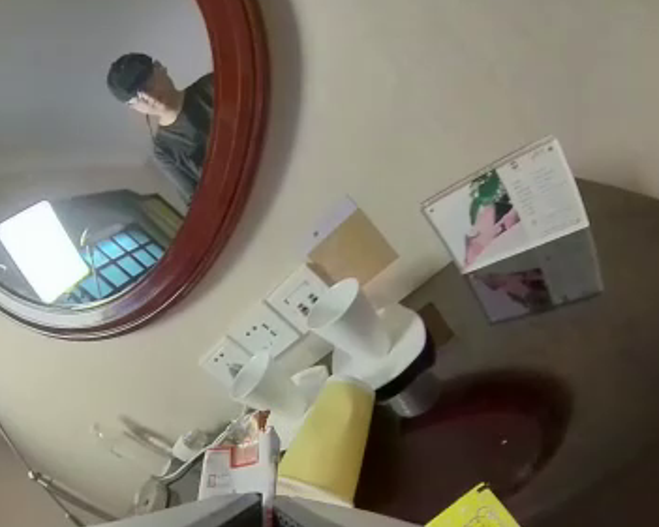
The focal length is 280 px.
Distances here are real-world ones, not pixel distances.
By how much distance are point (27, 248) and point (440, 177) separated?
0.70 meters

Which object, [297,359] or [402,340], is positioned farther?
[297,359]

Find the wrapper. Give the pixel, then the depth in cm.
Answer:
(239, 469), 10.6 cm

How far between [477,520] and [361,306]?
0.23 meters

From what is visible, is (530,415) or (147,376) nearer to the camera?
(530,415)

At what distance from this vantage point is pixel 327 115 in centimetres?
38.1

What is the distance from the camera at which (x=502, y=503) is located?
5.73 inches

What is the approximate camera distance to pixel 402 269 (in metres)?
0.45

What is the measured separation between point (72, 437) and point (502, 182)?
1107 mm

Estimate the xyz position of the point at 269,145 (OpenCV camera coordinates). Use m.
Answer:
(-0.076, -0.163, 0.385)

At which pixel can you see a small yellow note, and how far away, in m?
(483, 522), 0.140 m

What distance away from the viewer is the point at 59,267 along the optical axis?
1.233ft

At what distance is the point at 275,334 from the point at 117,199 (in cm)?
33.4

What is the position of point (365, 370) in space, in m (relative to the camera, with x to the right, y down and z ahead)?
(0.050, 0.137, 0.355)

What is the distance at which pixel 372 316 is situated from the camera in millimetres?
341

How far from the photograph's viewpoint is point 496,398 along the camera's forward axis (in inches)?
8.74

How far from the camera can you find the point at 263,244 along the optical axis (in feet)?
1.38

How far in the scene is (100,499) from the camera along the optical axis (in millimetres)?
598

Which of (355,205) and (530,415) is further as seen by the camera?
(355,205)
